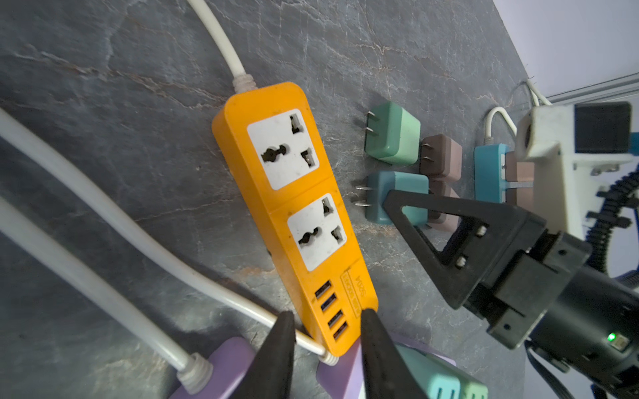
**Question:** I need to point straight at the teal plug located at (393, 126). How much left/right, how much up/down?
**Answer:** 6.1 cm to the right, then 5.2 cm up

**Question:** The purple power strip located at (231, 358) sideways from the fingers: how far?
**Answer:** 4.9 cm to the left

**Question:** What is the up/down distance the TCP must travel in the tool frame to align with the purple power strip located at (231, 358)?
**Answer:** 4.0 cm down

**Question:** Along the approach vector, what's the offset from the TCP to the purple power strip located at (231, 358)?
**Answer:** 1.1 cm

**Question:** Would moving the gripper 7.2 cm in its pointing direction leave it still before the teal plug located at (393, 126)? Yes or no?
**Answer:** yes

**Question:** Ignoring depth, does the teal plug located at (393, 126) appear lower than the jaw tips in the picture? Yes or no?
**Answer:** no

